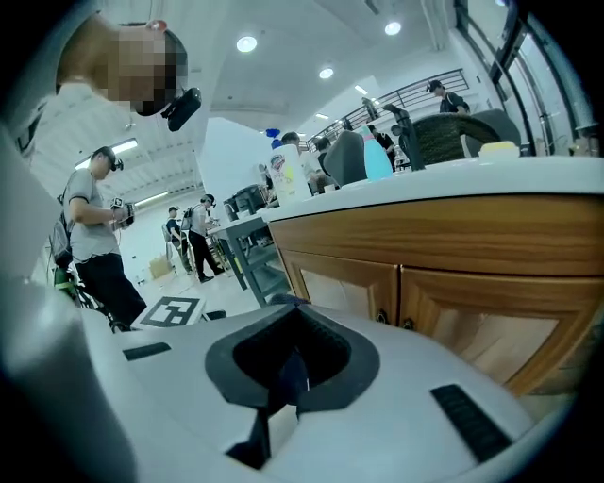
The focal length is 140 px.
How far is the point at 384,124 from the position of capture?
3.879m

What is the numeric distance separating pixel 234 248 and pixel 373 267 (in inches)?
37.42

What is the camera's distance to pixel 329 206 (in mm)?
192

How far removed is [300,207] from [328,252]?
0.294 feet

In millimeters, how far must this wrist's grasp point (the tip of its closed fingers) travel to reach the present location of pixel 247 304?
1495

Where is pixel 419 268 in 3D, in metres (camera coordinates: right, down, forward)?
(0.132, 0.035, 0.127)

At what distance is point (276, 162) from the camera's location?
0.322 meters

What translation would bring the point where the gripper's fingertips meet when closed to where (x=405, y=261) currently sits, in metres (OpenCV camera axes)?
(0.126, -0.025, 0.030)

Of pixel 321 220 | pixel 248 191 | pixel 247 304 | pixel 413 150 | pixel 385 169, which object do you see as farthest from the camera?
pixel 248 191

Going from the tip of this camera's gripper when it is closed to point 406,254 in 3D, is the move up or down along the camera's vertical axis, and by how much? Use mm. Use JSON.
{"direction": "up", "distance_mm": 34}

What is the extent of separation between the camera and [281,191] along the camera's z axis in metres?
0.348

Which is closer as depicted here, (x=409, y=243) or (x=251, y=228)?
(x=409, y=243)

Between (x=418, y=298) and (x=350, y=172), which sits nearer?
(x=418, y=298)

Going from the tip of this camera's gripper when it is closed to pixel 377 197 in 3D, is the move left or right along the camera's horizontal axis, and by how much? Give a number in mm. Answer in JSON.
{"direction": "right", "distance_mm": 90}

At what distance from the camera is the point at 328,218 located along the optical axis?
0.661ft

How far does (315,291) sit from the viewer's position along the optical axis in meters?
0.324

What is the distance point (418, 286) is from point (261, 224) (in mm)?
1027

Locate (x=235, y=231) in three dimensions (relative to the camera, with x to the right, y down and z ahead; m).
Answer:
(-0.439, -0.034, 0.936)

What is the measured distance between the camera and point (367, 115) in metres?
4.146

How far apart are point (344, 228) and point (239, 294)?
1.746 meters

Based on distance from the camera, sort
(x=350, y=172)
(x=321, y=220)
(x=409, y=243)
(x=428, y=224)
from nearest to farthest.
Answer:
(x=428, y=224)
(x=409, y=243)
(x=321, y=220)
(x=350, y=172)

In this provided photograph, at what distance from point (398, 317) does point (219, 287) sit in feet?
7.635

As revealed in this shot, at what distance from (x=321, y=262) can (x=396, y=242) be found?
0.463ft

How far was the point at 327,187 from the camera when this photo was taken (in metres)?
1.101

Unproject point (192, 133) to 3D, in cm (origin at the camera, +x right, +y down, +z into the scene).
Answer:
(-215.1, -209.5, 211.1)

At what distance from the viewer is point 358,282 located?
0.671ft

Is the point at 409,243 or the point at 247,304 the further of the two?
the point at 247,304
